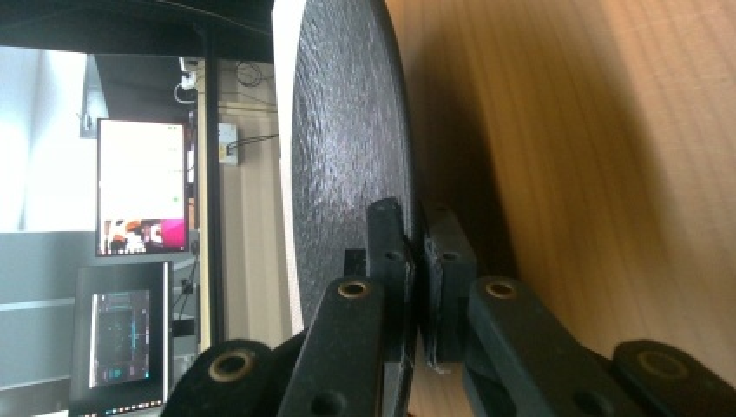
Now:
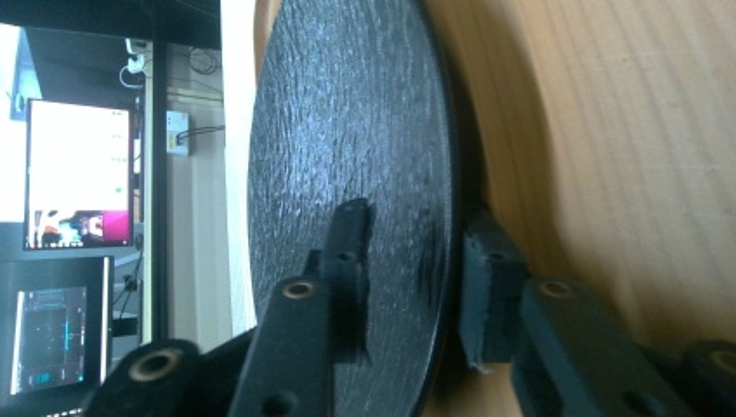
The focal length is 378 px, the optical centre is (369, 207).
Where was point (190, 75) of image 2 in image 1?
[237, 88]
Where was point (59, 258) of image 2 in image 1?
[126, 263]
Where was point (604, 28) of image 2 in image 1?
[699, 47]
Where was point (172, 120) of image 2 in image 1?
[222, 132]
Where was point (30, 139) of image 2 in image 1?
[100, 155]
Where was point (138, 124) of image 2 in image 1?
[191, 137]
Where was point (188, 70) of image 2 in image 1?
[235, 83]
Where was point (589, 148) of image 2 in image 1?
[684, 161]
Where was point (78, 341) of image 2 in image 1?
[144, 340]
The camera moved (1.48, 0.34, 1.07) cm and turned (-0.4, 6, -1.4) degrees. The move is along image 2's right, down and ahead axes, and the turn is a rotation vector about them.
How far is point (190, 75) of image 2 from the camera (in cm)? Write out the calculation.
Same point in image 1: (237, 88)
Lens distortion: small
Corrected for the turn = (237, 88) rotated by (0.4, -6, 1.4) degrees = (194, 76)
Disparity in x = 194 - 190 = 4 px, too small to triangulate
Estimated depth ≈ 154.8 cm
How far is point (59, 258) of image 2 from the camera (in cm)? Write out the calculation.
Same point in image 1: (126, 263)
Lens distortion: small
Corrected for the turn = (126, 263) rotated by (0.4, -6, 1.4) degrees = (65, 258)
Disparity in x = 65 - 59 = 6 px, too small to triangulate
Estimated depth ≈ 149.8 cm
